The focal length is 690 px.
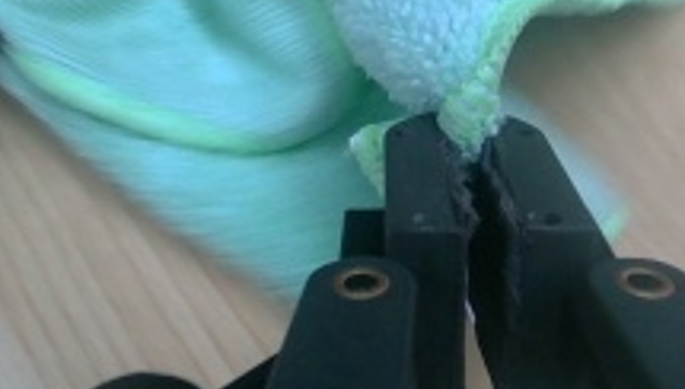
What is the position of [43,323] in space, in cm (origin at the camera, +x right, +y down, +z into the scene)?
(-7.2, 3.1, 17.7)

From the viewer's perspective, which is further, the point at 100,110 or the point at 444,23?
the point at 100,110

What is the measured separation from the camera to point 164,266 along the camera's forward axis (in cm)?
18.0

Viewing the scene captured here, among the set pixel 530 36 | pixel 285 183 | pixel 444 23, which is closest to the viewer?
pixel 444 23

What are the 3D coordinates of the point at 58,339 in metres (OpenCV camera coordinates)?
(-0.068, 0.034, 0.175)

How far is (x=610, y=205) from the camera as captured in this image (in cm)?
17.3

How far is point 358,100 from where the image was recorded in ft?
0.564

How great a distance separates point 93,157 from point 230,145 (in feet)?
0.134

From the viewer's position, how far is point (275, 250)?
0.172m

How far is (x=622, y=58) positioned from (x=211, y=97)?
116 mm

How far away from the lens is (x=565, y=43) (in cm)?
19.6

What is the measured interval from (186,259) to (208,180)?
2.1 cm

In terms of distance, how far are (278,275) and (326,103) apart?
0.043m

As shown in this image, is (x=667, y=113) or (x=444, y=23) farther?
(x=667, y=113)

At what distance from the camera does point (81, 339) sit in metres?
0.174

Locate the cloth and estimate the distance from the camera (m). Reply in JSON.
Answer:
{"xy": [409, 52], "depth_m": 0.112}

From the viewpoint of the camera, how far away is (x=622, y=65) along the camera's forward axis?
0.626 feet

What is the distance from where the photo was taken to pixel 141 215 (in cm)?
18.7
